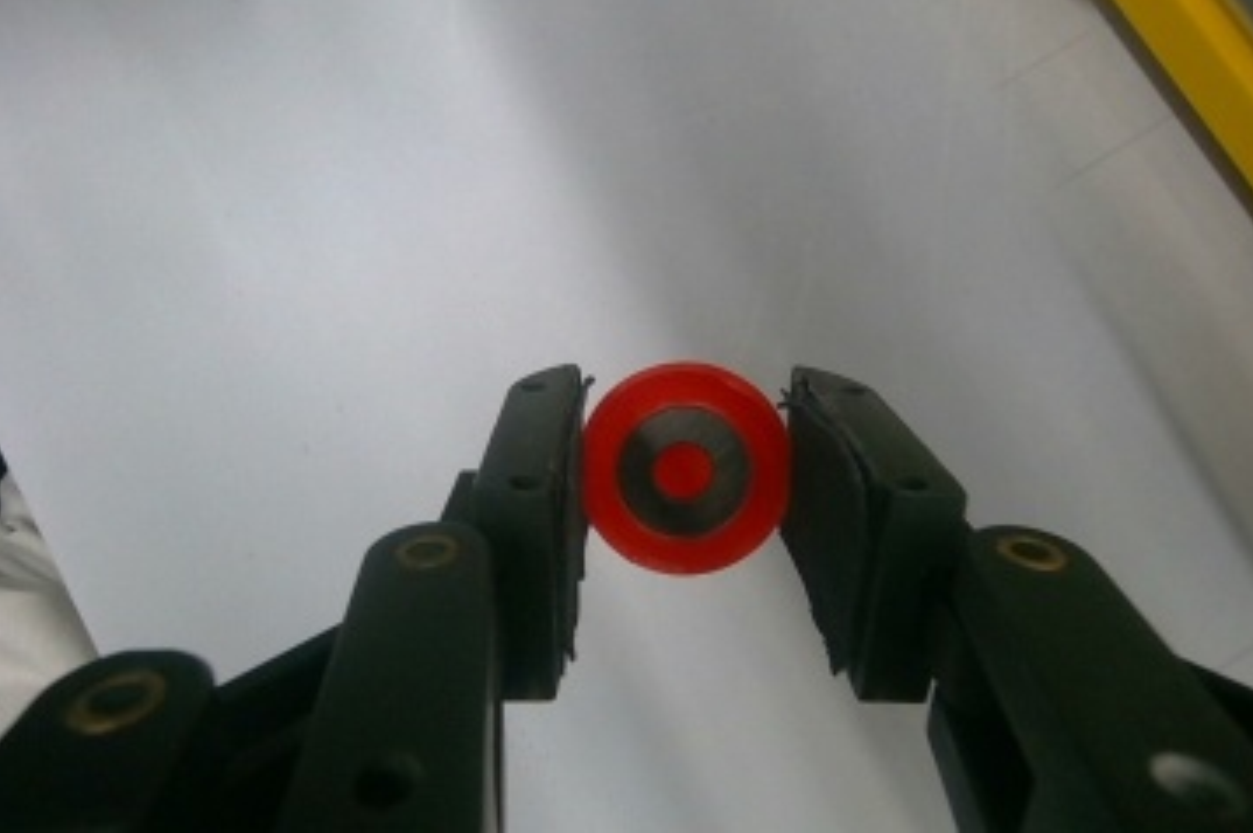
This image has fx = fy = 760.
Prompt: How wide is the red disc seen at (670, 386) where the fingers would close on it, in metres?
Response: 0.024 m.

Prompt: Tell me how far into the scene the red disc seen at (670, 386) sits, measured from the camera. (in metres)
Response: 0.088 m.

